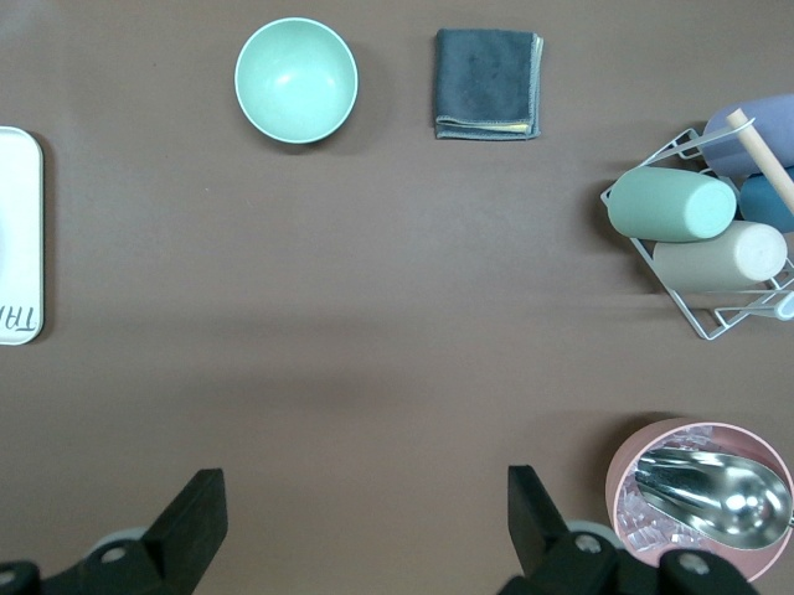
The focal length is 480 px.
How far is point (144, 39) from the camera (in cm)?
57.5
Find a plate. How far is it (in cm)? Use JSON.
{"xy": [20, 151], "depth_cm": 57.9}
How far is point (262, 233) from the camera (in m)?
0.592
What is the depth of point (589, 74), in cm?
57.2
